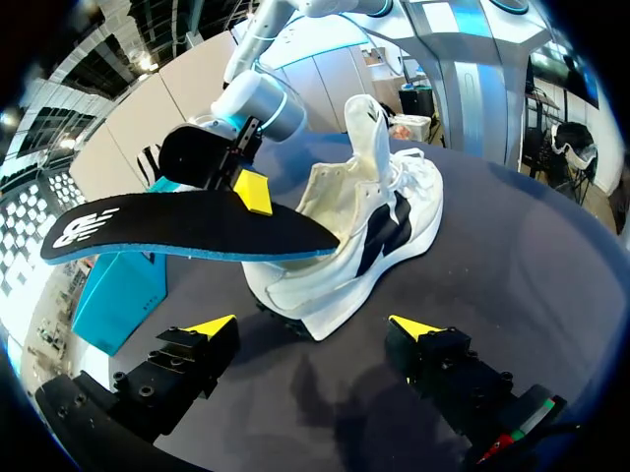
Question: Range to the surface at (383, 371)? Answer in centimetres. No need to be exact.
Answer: 15 centimetres

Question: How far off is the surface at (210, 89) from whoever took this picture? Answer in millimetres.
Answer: 1466 millimetres

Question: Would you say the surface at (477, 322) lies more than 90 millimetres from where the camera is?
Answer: yep

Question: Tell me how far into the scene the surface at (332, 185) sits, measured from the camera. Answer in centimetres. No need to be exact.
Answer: 21 centimetres

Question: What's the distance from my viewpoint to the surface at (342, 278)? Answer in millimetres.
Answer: 171 millimetres

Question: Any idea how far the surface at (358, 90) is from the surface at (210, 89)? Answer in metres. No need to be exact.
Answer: 1.86 metres

